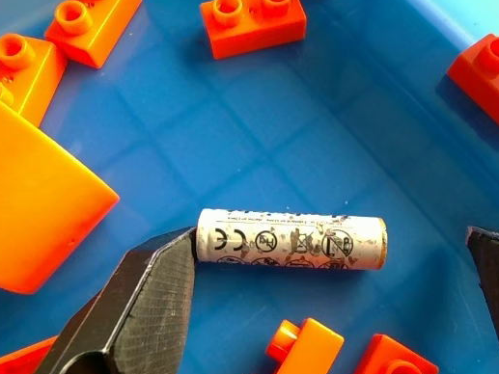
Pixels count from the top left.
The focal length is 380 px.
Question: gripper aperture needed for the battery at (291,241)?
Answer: 0.014 metres

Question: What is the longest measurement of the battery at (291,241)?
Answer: 0.048 metres

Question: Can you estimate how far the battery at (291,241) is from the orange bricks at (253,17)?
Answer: 0.077 metres

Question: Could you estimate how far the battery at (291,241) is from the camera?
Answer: 0.097 metres

